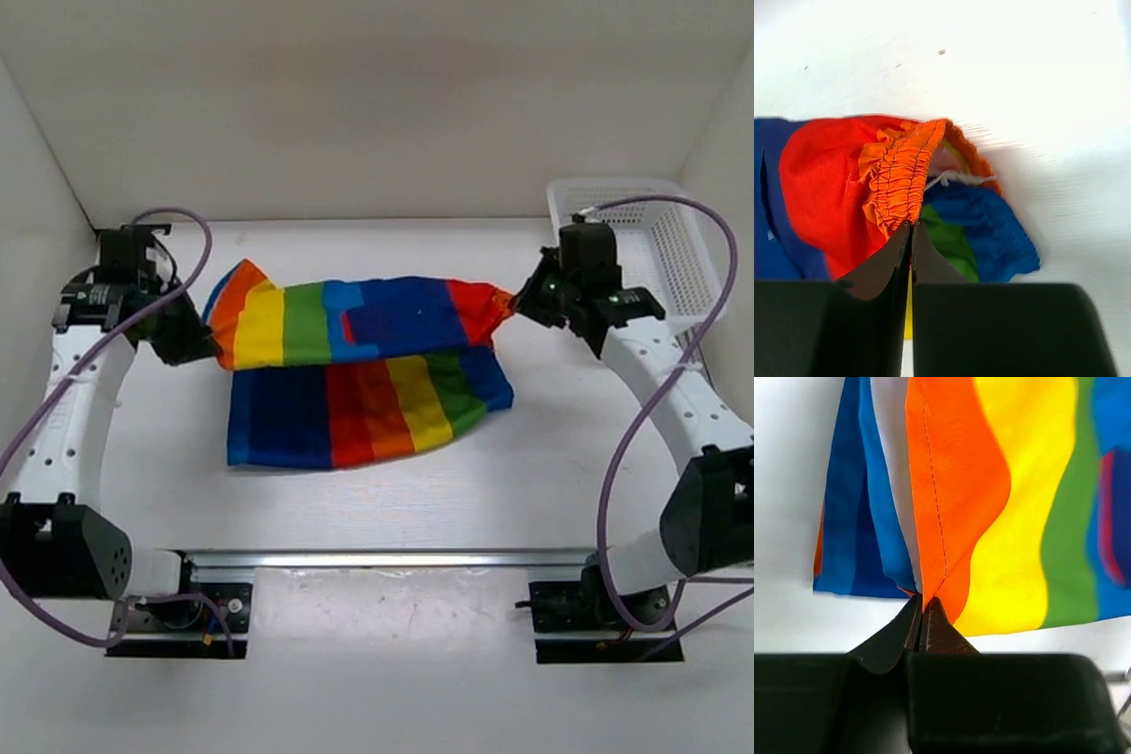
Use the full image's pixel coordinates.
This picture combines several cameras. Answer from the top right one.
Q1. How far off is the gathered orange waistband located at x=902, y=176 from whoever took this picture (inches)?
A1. 6.3 in

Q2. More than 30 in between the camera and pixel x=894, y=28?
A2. no

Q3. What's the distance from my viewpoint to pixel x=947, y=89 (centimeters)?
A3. 33.4 cm

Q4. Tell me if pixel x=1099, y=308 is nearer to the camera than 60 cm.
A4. yes

